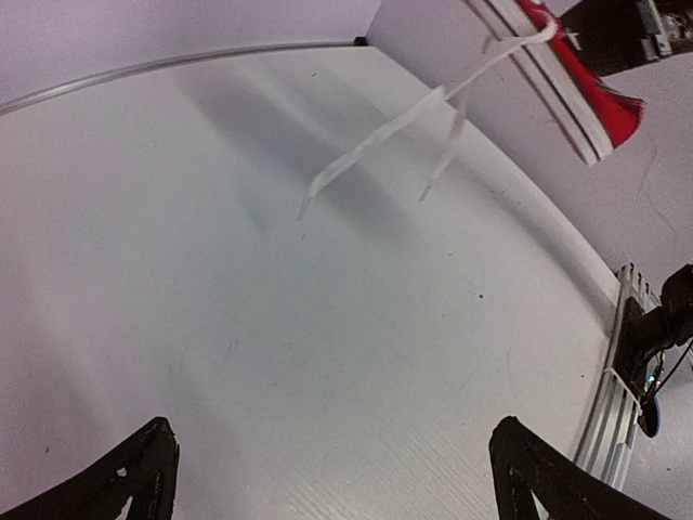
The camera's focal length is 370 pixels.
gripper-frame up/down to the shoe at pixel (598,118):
up by 9cm
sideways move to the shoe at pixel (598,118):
right by 17cm
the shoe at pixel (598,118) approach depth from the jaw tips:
15cm
